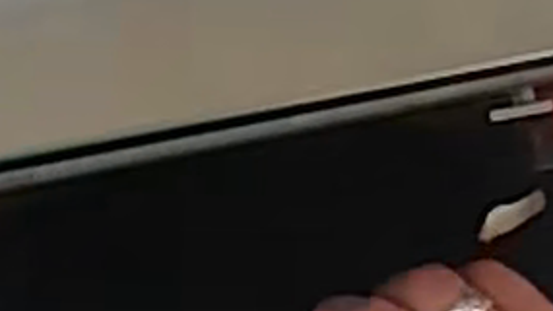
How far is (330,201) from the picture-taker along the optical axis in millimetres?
523

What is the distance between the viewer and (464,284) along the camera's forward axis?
0.453m

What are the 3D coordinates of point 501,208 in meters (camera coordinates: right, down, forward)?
(0.081, 0.019, 0.526)

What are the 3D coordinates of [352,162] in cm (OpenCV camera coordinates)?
(2.7, 0.2, 51.9)

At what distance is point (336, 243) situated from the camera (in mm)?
522

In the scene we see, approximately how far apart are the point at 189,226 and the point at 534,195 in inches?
4.98

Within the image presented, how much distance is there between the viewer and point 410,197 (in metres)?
0.513

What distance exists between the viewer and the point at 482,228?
0.521 m

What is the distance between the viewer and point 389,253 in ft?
1.695

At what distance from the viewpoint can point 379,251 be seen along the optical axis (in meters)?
0.517

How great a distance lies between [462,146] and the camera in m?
0.509

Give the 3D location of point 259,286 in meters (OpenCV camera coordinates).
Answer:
(-0.006, 0.048, 0.531)

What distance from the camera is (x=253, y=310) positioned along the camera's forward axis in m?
0.531
